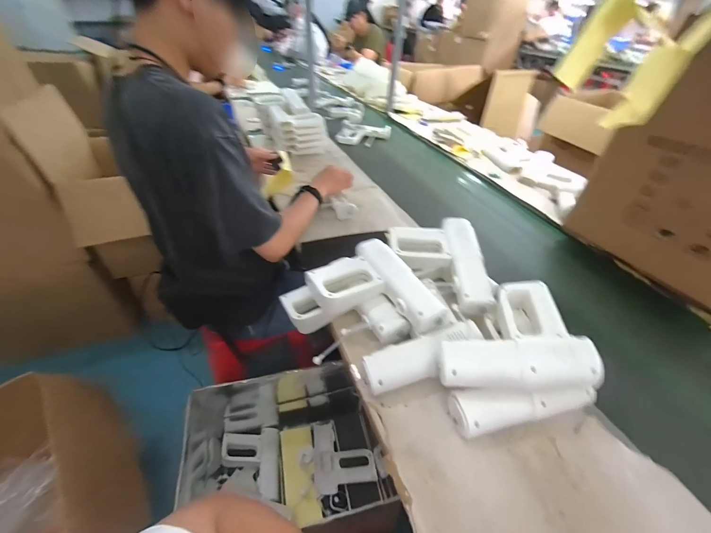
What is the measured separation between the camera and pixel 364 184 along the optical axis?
3.446 feet

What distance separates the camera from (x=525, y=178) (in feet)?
3.746

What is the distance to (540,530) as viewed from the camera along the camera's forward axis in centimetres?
38.8

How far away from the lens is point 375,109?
1819 millimetres

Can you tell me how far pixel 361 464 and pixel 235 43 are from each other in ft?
3.852

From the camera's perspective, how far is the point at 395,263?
0.608 meters

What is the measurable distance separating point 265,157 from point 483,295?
87.4cm

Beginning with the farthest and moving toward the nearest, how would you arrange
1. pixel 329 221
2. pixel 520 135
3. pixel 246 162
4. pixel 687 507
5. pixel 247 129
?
pixel 520 135 → pixel 247 129 → pixel 329 221 → pixel 246 162 → pixel 687 507

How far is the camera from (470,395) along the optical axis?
0.458 meters

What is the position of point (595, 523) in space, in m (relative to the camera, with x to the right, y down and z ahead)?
(0.305, 0.326, 0.395)

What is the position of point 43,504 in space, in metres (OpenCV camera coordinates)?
(-0.819, 0.626, 0.816)

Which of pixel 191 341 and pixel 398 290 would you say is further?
pixel 191 341

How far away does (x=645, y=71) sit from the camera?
32.7 cm

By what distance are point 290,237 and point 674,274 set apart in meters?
0.837

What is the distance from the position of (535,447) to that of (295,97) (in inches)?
57.75

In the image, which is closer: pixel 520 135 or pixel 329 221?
pixel 329 221

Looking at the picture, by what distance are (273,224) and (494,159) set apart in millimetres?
978

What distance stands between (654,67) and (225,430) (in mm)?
1264

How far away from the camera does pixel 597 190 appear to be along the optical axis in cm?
74.8

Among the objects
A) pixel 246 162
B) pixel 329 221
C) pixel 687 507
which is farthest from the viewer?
pixel 329 221

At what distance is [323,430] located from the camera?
1048mm

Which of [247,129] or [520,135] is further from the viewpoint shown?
[520,135]

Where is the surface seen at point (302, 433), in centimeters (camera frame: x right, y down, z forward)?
(-17.8, 55.6, 103.8)
